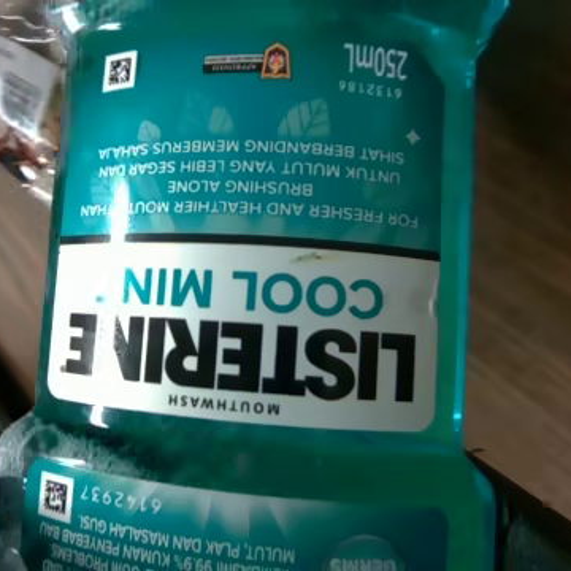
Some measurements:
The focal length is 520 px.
the teal Listerine mouthwash bottle at x=254, y=286 vertical alignment error from the gripper's centerline, hand camera: 42 millimetres up
